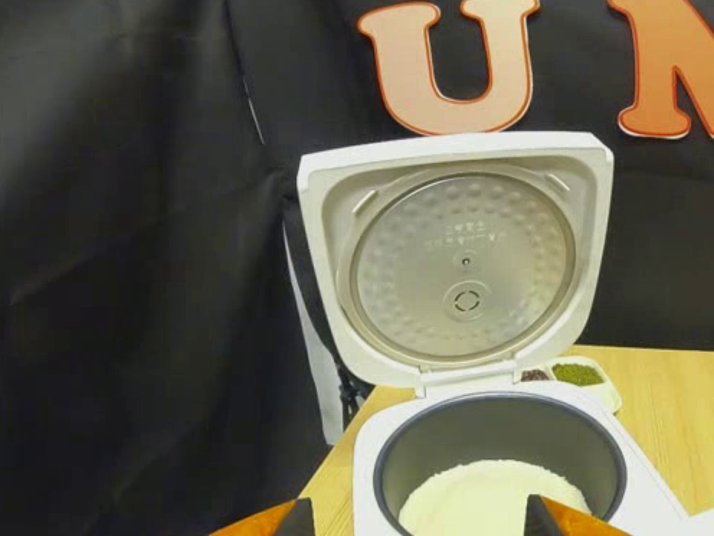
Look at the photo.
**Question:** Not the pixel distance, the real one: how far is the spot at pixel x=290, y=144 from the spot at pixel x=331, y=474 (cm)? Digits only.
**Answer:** 76.3

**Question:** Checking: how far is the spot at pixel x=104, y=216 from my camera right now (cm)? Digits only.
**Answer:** 64.7

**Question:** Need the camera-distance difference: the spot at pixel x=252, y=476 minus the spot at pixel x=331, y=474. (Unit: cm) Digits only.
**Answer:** 41.9

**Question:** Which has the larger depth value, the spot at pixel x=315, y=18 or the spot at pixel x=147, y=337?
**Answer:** spot at pixel x=315, y=18

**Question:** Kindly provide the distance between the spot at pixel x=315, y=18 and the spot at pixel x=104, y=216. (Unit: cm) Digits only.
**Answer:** 61.4

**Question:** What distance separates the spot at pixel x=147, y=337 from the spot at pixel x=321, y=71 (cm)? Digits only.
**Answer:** 67.7

